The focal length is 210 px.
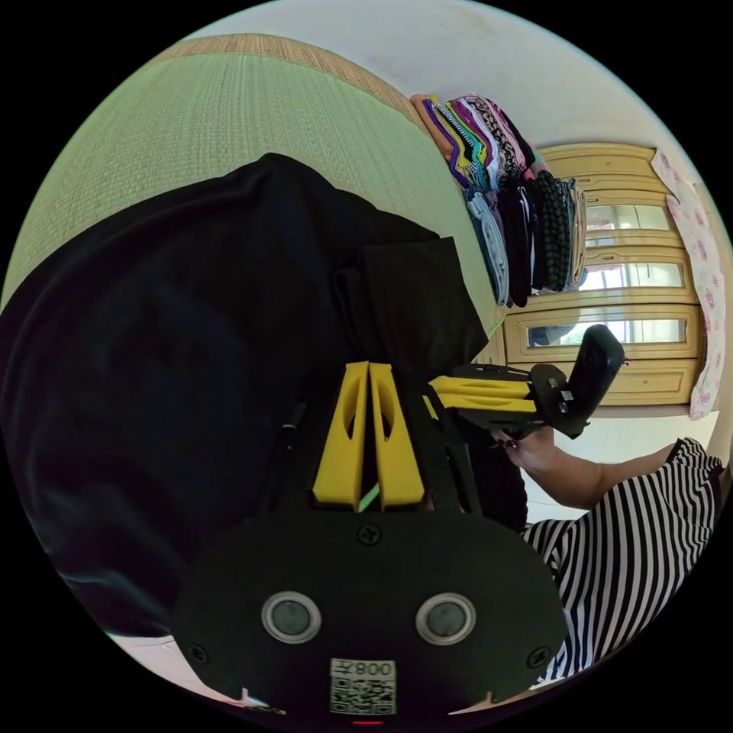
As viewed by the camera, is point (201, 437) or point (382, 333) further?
point (382, 333)

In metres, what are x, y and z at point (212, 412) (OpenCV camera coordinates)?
(-0.124, 0.031, 0.142)

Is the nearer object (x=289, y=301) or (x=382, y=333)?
(x=289, y=301)

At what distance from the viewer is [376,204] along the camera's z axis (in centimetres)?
30.6

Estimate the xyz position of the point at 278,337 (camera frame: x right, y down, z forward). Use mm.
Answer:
(-83, -33, 186)

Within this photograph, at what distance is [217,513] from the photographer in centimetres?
13.4

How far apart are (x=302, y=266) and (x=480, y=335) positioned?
42.6 centimetres

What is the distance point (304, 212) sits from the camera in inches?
7.49

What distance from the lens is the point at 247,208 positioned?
0.156 meters

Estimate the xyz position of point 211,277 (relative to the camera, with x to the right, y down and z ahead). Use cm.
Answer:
(-13.2, -8.1, 14.1)

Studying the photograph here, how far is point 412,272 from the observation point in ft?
0.999

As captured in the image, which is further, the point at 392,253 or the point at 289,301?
the point at 392,253

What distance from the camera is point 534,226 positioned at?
0.604 m

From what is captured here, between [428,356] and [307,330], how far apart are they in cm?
20.4

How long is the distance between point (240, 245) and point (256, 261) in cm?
2.2

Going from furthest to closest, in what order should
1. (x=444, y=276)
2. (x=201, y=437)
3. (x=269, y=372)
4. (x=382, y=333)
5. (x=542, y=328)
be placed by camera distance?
(x=542, y=328) → (x=444, y=276) → (x=382, y=333) → (x=269, y=372) → (x=201, y=437)

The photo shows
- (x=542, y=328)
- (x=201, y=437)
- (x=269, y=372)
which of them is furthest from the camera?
(x=542, y=328)

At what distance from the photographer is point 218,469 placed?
141 mm

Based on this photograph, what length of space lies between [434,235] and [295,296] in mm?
343

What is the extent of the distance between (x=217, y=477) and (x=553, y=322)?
88.42 inches

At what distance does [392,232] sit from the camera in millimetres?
290

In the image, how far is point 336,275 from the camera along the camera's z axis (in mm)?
219

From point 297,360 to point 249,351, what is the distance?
1.87 inches
